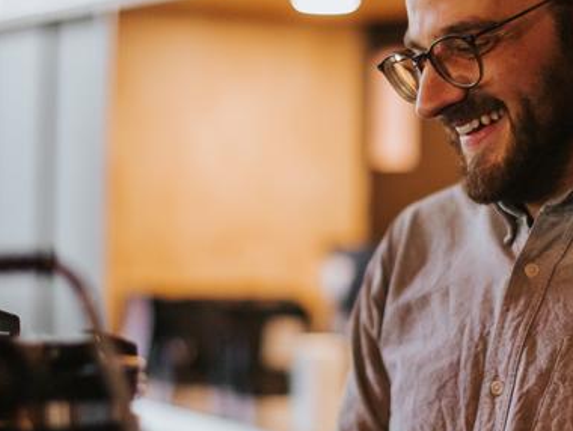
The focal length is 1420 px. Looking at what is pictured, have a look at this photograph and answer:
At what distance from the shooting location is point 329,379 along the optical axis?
3728 mm

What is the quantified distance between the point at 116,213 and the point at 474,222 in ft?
9.80

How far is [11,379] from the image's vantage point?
0.93 m

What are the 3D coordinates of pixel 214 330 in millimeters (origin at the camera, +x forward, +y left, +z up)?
(4338, 219, -352)

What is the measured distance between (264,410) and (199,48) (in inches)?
51.9

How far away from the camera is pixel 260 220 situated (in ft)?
15.7

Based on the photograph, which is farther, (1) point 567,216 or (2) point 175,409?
(2) point 175,409

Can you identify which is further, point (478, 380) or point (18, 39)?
point (18, 39)

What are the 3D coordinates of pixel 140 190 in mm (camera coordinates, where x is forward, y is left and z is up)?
(4615, 471, 81)

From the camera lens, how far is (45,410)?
0.92m

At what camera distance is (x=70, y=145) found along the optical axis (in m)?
4.75

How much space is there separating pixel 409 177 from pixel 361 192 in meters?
0.31

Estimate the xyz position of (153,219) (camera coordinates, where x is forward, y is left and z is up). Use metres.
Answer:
(4.62, 0.43, -0.01)

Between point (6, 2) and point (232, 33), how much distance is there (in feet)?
2.59

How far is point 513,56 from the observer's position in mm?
1495

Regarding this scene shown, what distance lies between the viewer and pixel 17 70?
5065mm

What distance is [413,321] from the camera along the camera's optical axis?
163 centimetres

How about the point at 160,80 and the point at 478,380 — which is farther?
the point at 160,80

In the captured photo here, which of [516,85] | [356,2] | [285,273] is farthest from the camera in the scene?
[285,273]

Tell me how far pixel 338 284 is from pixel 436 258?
2663mm

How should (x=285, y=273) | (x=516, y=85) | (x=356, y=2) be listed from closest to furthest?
(x=516, y=85)
(x=356, y=2)
(x=285, y=273)

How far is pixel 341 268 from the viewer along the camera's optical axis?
4.32m

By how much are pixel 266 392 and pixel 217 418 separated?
306mm
